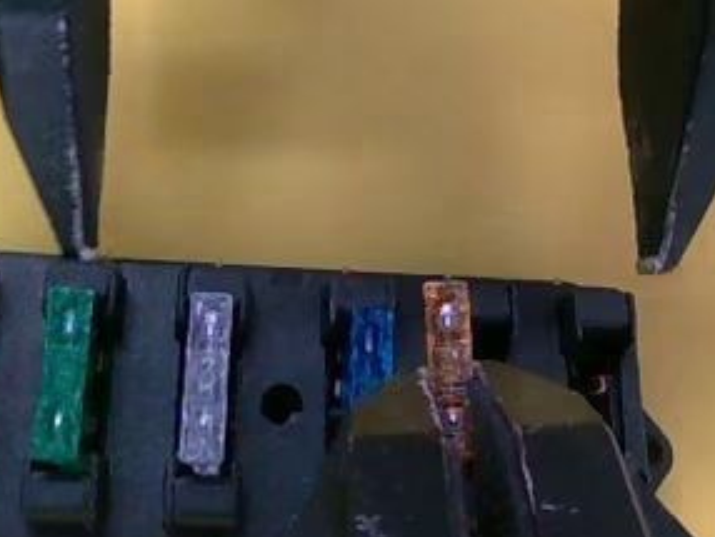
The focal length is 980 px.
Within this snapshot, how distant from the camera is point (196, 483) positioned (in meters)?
0.116

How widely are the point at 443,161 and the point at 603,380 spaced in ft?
0.161

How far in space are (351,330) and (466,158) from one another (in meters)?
0.050

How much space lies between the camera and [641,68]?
0.437 feet

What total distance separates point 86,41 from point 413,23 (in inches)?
2.79

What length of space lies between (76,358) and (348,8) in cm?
8.3

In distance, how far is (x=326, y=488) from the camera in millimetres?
76

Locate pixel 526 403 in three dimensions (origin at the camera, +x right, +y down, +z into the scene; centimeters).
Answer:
(1.4, 1.2, 8.6)

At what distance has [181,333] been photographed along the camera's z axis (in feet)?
0.407

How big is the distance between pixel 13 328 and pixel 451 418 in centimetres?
6.2

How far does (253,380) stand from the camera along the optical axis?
0.406 ft

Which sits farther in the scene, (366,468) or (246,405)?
(246,405)

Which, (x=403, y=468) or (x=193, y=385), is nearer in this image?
(x=403, y=468)

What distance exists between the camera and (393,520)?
0.069m

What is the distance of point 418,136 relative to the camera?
16.4cm

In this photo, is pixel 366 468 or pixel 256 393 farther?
pixel 256 393

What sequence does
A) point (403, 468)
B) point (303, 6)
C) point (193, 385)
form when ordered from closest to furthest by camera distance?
1. point (403, 468)
2. point (193, 385)
3. point (303, 6)

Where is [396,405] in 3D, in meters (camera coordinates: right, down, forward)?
(0.003, 0.012, 0.087)

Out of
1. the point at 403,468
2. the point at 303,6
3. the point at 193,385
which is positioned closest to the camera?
the point at 403,468

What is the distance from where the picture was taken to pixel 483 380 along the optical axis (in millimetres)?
96

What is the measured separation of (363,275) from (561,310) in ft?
0.093

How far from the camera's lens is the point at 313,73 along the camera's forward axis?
0.544 ft

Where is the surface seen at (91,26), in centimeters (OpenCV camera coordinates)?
(-3.1, -2.8, 11.9)
